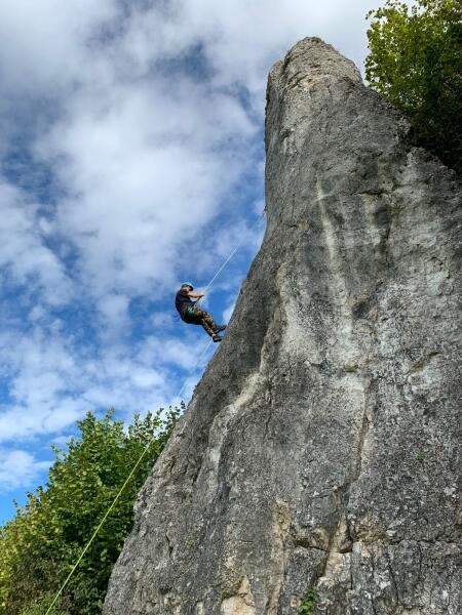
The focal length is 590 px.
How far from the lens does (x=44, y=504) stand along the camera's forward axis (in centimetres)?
2280

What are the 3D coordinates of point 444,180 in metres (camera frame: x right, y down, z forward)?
(3.87, -2.31, 10.68)

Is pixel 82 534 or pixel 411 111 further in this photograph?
pixel 82 534

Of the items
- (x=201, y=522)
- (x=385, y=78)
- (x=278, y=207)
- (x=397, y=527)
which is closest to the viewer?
(x=397, y=527)

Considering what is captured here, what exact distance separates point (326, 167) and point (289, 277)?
2636 mm

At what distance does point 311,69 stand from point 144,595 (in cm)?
1355

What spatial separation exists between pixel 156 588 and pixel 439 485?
16.0ft

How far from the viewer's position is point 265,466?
9.18m

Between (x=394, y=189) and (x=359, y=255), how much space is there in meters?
1.58

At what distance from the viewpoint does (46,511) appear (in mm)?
21766

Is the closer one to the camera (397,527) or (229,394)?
(397,527)

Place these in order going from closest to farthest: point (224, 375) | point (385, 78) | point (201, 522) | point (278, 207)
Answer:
1. point (201, 522)
2. point (224, 375)
3. point (278, 207)
4. point (385, 78)

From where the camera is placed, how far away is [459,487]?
25.0 feet

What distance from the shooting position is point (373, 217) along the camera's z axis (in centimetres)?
1080

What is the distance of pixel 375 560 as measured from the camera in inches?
296

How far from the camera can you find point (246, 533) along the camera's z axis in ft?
28.4

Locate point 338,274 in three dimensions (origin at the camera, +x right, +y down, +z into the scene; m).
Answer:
(1.92, -0.60, 10.52)

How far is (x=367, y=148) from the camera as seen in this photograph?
38.5 ft

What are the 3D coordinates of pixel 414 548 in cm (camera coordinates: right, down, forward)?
(231, 305, 740)

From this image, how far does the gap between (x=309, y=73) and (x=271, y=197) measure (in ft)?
13.3

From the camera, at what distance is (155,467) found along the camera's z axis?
1181 cm

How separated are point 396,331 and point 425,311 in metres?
0.55

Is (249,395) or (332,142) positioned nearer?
(249,395)
